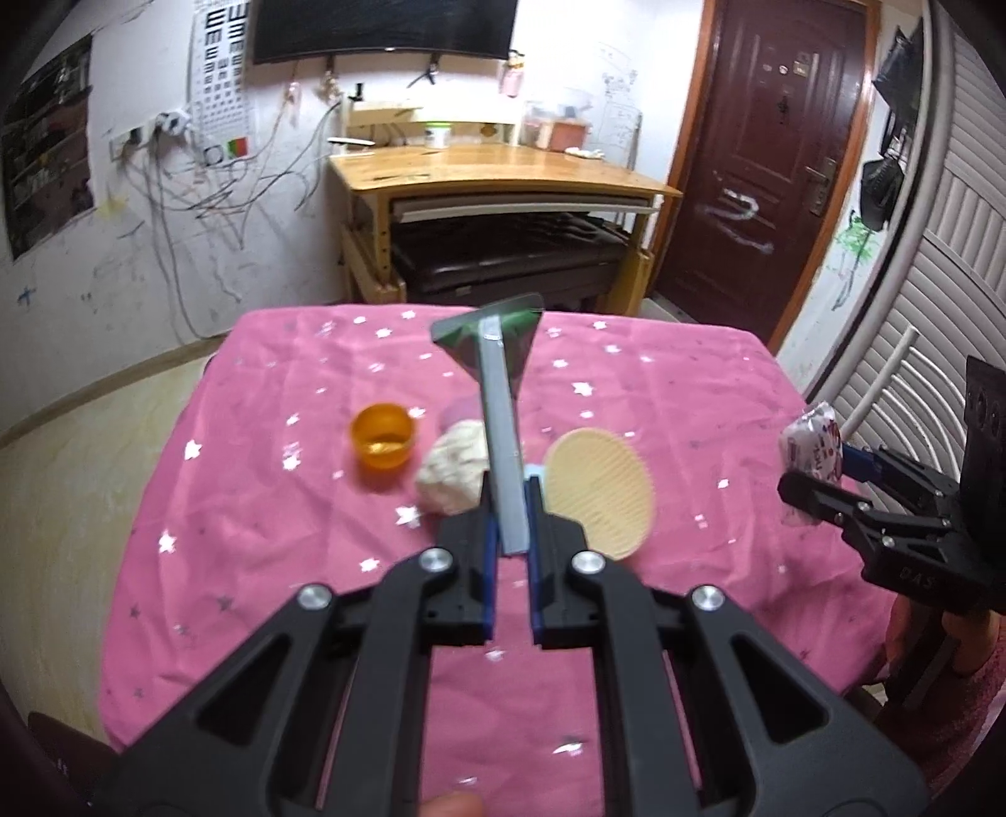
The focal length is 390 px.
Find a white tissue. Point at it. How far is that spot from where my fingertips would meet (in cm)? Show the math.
Where the fingertips would meet: pixel (508, 497), depth: about 13.1 cm
White tissue: pixel (448, 477), depth: about 18.4 cm
Ahead = object depth - fingertip depth = 18.4 - 13.1 = 5.3 cm
Right of the fingertips: about -2.9 cm
Down from the fingertips: about 0.5 cm
Distance = sqrt(ahead^2 + right^2 + down^2) = sqrt(5.3^2 + (-2.9)^2 + 0.5^2) = 6.1 cm
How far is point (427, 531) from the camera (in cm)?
19.6
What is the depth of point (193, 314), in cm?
117.3
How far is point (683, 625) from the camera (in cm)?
6.4
